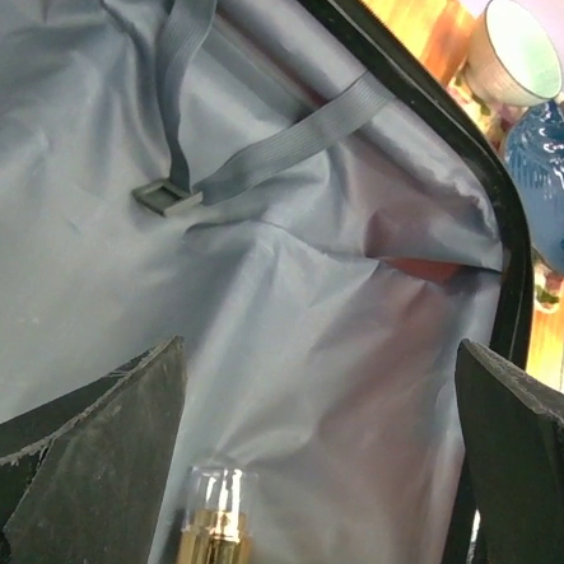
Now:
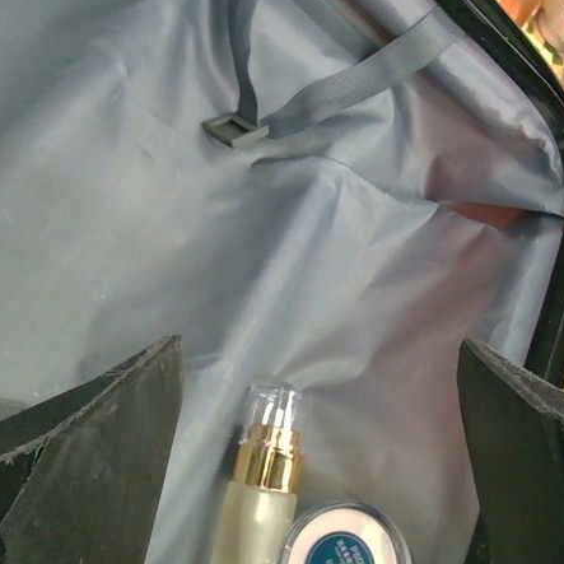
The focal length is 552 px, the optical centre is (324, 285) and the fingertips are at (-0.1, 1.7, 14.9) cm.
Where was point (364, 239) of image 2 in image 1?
[305, 302]
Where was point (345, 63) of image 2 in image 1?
[279, 126]
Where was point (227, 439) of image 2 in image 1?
[168, 527]
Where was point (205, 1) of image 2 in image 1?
[132, 68]
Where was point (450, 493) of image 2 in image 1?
out of view
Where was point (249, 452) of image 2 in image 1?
[192, 540]
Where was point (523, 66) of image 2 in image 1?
[454, 128]
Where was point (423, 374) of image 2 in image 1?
[371, 440]
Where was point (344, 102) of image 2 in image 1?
[279, 165]
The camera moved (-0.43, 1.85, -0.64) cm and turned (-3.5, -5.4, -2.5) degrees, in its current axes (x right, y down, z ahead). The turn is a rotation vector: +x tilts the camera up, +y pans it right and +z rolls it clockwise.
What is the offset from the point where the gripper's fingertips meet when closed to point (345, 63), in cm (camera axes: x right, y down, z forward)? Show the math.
Match in image 1: (279, 126)
Lens distortion: small
Without the rotation = (279, 126) rotated by (3.5, 5.4, 2.5) degrees = (339, 89)
Disparity in y = 89 - 63 = 26 px
Pixels from centre = 89 - 285 = -196 px
Depth = (focal length * move down - pixels from centre * move ahead) / disparity = (552 * 1.85 - (-196) * (-0.64)) / 26 = (1021.2 - 125.44) / 26 = 895.76 / 26 = 34.5 cm
Right of the camera ~ 1.3 cm
Down from the camera ~ -14.0 cm
From the fingertips = (right, down, depth) - fingertips = (1.3, -14.0, 34.5) - (-0.1, 1.7, 14.9) = (1.4, -15.7, 19.6) cm
Is that point where the fingertips would close? no
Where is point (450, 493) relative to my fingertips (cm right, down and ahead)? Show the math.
Match in image 1: out of view, so can't triangulate
Estimated depth ~ 27.8 cm
Right of the camera = (x - centre x) * depth / focal length = (450 - 324) * 27.8 / 552 = 6.3 cm
Down from the camera = (y - centre y) * depth / focal length = (493 - 285) * 27.8 / 552 = 10.5 cm
From the fingertips = (right, down, depth) - fingertips = (6.3, 10.5, 27.8) - (-0.1, 1.7, 14.9) = (6.4, 8.8, 12.9) cm
Is that point where the fingertips would close? no
